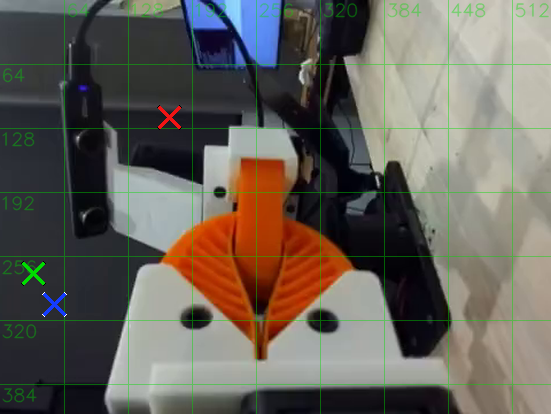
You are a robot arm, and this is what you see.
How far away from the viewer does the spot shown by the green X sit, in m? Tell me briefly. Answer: Depth: 2.40 metres.
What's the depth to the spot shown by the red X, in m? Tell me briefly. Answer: Roughly 3.65 metres.
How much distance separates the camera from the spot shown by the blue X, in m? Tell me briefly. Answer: Close to 2.29 metres.
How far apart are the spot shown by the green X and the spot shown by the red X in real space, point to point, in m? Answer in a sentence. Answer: I'd say 1.79 metres.
